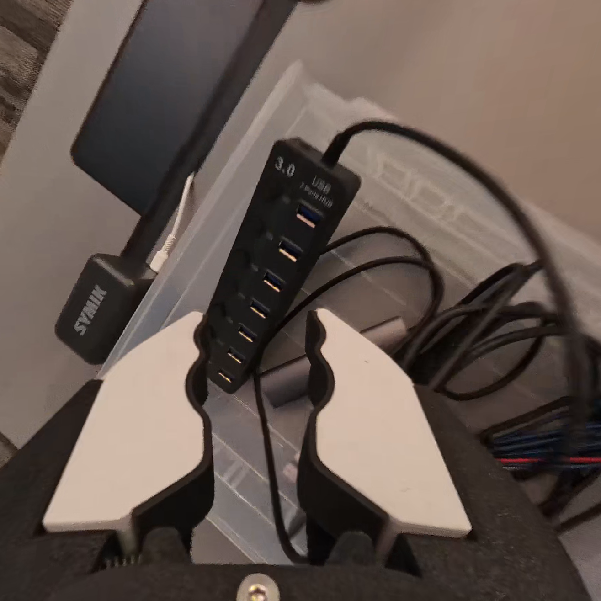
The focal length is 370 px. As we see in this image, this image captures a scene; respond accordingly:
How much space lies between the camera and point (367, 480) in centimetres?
6.8

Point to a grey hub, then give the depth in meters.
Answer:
(382, 330), 0.255 meters

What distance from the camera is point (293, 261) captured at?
209 millimetres

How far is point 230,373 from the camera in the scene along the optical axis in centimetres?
25.9

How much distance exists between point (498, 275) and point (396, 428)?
166 millimetres

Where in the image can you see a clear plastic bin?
(417, 181)

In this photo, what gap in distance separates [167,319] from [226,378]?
72 millimetres

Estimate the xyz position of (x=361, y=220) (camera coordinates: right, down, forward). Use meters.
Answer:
(0.040, -0.053, 0.273)

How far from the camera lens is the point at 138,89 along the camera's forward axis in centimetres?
30.7

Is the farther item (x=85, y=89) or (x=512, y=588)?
(x=85, y=89)

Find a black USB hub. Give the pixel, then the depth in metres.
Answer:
[289,262], 0.210 metres

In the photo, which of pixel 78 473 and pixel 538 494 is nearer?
pixel 78 473

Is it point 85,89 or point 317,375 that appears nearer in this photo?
point 317,375

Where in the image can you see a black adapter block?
[99,314]

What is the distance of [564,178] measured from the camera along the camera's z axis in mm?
254

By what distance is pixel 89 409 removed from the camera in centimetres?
7.7

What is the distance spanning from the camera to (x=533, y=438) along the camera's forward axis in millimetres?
225

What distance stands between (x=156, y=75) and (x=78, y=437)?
0.319 metres

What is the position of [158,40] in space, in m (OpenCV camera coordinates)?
(-0.114, -0.201, 0.304)

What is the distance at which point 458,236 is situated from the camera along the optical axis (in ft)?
0.727

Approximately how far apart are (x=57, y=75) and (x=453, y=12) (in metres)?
0.311
